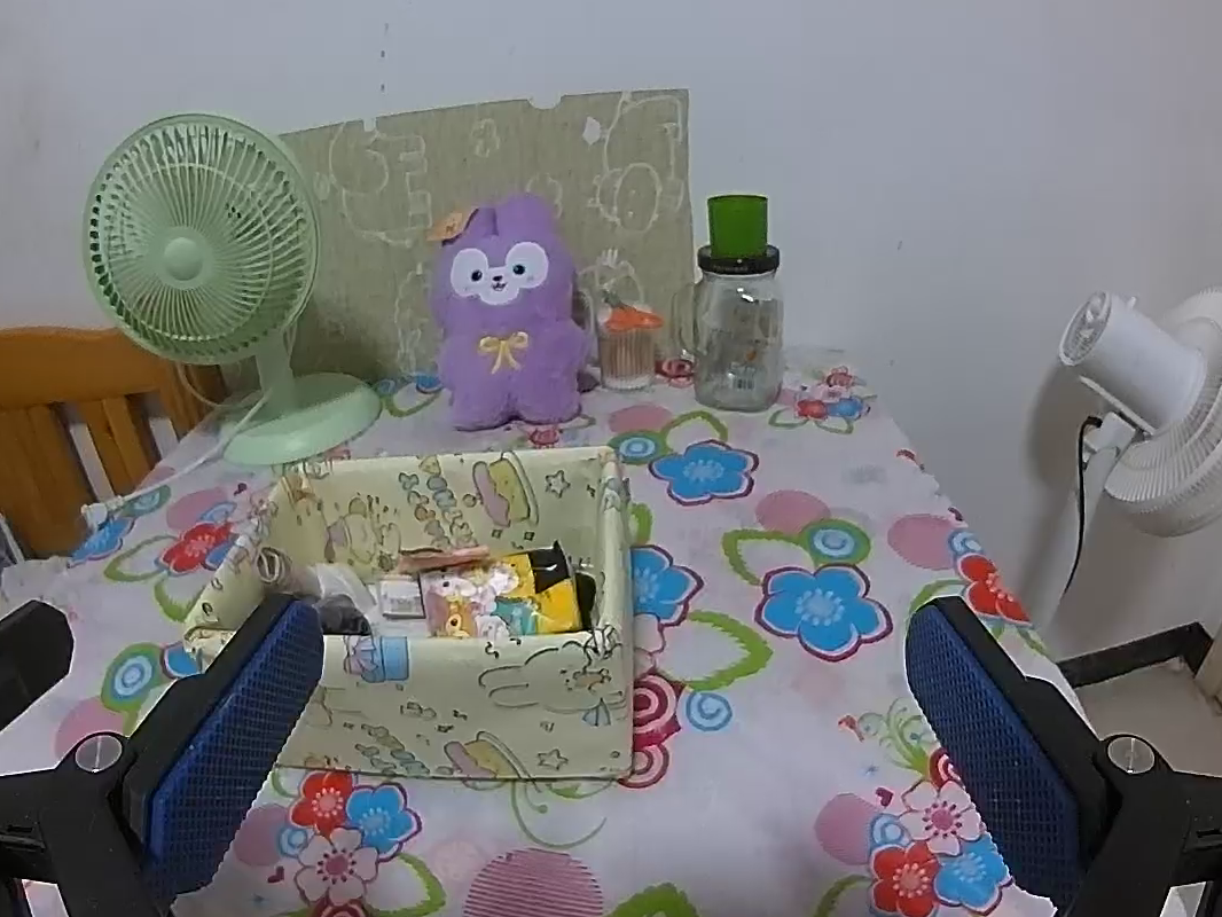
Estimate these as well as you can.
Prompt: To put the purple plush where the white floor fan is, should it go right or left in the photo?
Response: right

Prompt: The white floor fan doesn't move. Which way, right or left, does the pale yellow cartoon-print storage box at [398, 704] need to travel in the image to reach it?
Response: right

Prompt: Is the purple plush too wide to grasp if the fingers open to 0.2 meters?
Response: no

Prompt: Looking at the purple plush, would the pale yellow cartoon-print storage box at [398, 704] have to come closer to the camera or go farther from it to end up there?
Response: farther

